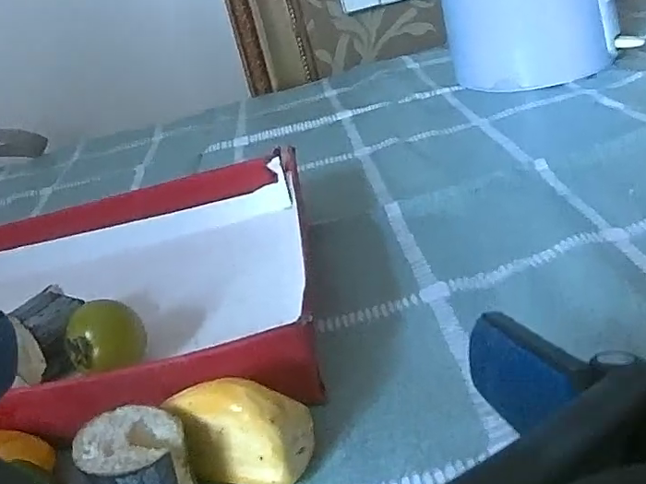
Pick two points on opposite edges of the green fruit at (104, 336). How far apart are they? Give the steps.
Physical size ≈ 3.3 cm
Opposite edges: (65, 336), (146, 336)
Apparent size = 146 - 65 = 81 px
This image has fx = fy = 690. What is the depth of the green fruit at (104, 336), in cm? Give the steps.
Depth = focal length × physical size / apparent size = 690 × 3.3 / 81 = 28.1 cm
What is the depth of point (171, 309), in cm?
32.6
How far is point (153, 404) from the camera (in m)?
0.225
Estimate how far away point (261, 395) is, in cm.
19.8
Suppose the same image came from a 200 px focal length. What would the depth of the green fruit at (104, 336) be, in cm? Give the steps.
Depth = focal length × physical size / apparent size = 200 × 3.3 / 81 = 8.1 cm
